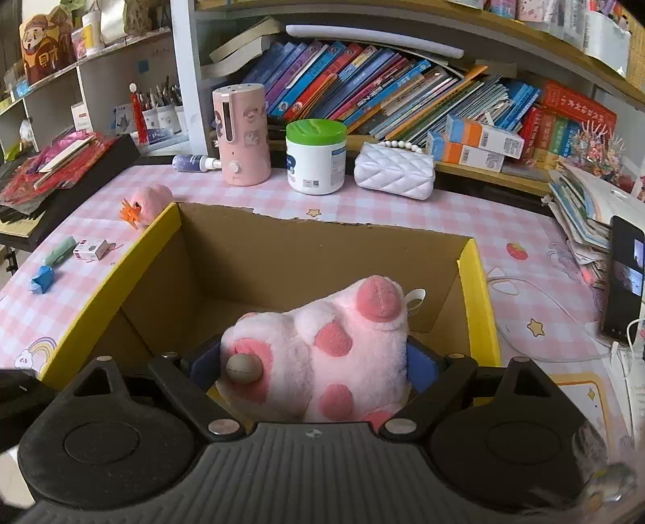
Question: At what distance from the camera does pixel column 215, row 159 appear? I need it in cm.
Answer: 51.9 cm or so.

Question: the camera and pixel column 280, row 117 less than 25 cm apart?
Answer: No

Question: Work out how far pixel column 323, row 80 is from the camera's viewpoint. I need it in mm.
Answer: Estimated at 480 mm.

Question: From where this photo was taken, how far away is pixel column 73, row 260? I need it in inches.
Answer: About 14.1 in from the camera.

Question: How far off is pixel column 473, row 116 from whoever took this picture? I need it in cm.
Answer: Depth: 45.1 cm.

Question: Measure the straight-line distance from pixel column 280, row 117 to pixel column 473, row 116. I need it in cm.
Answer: Roughly 37.5 cm.

